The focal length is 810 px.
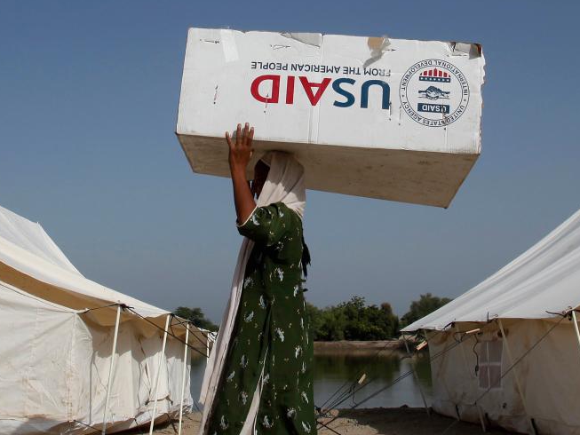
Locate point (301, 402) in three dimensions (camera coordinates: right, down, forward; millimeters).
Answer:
(44, 687, 3022)

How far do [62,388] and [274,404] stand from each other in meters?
3.87

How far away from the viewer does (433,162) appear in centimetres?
335

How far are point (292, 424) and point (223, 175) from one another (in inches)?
56.2

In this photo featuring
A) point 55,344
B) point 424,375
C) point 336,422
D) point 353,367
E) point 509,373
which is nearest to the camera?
point 55,344

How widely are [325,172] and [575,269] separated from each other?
16.9 feet

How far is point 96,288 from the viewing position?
24.2 feet

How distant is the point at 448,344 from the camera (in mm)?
10391

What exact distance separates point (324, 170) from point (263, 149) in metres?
0.33

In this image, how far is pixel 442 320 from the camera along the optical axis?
9.48 meters

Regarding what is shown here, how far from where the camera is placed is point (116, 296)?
7.07m

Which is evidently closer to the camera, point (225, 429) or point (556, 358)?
point (225, 429)

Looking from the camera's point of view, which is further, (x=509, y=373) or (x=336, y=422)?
(x=336, y=422)

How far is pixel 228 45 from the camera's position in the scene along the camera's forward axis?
11.1ft

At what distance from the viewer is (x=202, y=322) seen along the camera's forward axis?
16358 millimetres

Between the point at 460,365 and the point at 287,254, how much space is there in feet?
24.1

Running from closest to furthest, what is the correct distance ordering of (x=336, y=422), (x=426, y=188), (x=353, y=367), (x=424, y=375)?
(x=426, y=188), (x=336, y=422), (x=424, y=375), (x=353, y=367)

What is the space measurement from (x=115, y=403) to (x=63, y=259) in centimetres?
387

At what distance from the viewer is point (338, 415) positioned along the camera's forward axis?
36.3 ft

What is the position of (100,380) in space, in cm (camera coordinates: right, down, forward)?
(-162, 139, 701)

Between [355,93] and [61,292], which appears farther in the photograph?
[61,292]

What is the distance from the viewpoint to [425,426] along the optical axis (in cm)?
965

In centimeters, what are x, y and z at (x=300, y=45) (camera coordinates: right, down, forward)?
(5, -73, 341)
